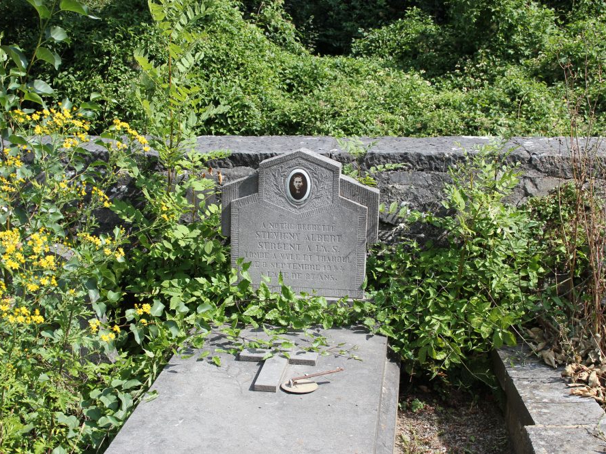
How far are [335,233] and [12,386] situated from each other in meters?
1.95

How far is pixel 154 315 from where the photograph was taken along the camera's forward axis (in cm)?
352

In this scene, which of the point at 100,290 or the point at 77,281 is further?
the point at 100,290

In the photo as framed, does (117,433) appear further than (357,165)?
No

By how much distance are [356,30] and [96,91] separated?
173 inches

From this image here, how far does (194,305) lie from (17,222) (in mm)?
1145

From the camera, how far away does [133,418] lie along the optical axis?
2.88m

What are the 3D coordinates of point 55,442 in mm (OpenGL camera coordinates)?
(-1124, -982, -2945)

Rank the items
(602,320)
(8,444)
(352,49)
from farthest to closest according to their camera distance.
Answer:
(352,49) → (602,320) → (8,444)

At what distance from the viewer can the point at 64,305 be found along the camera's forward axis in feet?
9.53

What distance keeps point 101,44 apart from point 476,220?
5329 millimetres

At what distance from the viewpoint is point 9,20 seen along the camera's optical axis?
8.97m

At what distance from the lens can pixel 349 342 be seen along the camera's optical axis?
369 centimetres

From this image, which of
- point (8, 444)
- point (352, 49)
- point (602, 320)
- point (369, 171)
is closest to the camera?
point (8, 444)

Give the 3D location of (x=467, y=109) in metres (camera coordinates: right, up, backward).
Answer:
(1.70, 1.22, -6.63)

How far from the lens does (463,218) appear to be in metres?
3.87

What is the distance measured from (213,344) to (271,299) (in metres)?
0.50

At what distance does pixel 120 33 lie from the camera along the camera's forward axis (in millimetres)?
7595

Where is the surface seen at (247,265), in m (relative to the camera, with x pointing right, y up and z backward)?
(-0.33, -0.23, -3.83)

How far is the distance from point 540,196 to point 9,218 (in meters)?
3.21

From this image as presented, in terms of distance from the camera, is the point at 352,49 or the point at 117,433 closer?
the point at 117,433

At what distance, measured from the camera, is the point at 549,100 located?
6846 millimetres

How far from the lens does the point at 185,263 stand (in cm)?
409
